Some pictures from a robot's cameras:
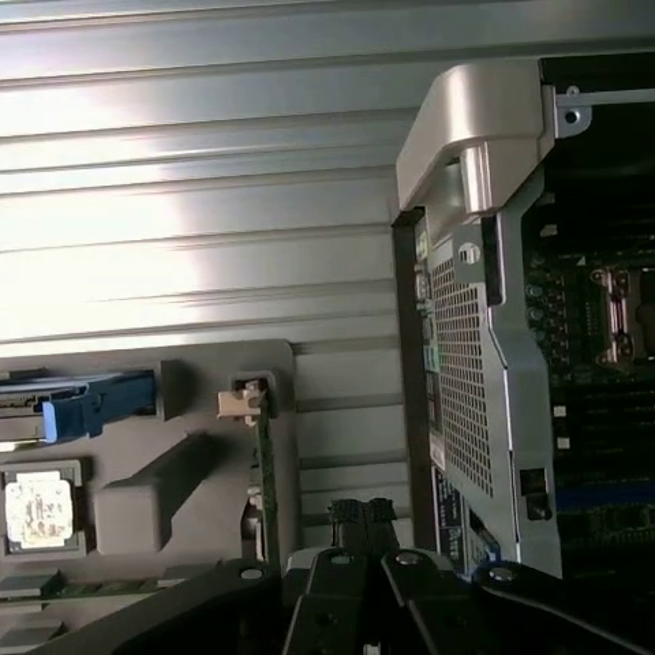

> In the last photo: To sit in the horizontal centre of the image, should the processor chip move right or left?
right
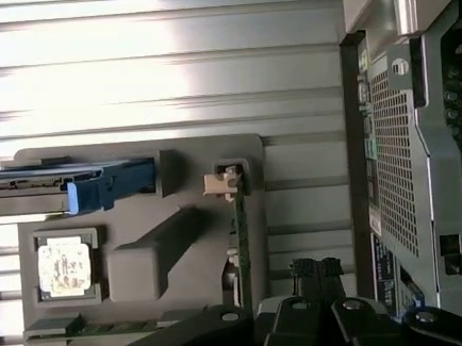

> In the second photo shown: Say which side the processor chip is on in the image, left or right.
left
